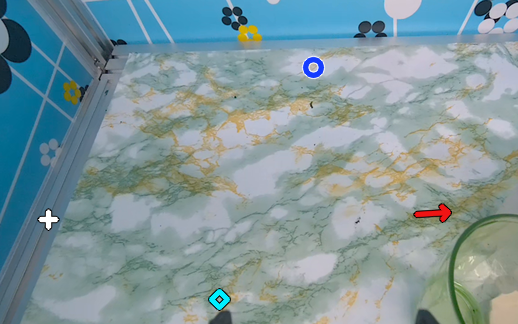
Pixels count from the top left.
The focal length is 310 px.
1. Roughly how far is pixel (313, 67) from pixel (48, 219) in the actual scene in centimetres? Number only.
35.6
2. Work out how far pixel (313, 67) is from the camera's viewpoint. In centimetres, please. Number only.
42.8
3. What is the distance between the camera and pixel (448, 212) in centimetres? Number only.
30.3
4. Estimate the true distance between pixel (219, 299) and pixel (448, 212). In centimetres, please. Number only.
24.9
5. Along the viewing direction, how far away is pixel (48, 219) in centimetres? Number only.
39.1
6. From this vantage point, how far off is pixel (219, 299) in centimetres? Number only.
31.0
